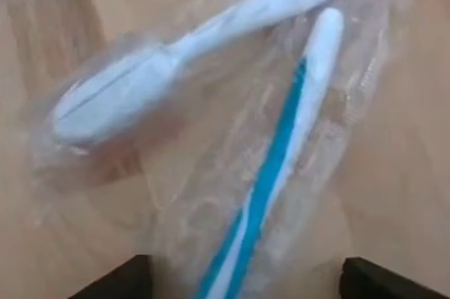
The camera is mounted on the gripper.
From the fingertips, the distance to the red-headed toothbrush at (x=174, y=55) comes to 6 centimetres.
From the fingertips, the distance to the blue toothbrush at (x=259, y=198) comes to 3 centimetres.
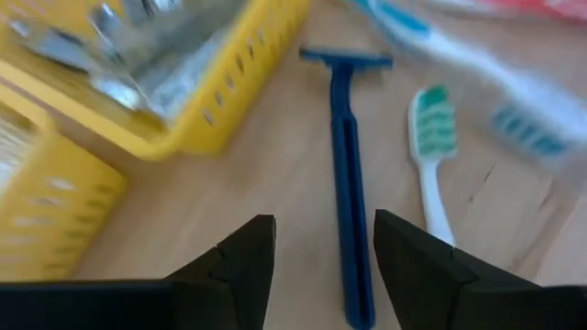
From the fingertips, the distance to the dark blue razor at (x=349, y=174) comes to 3 centimetres.
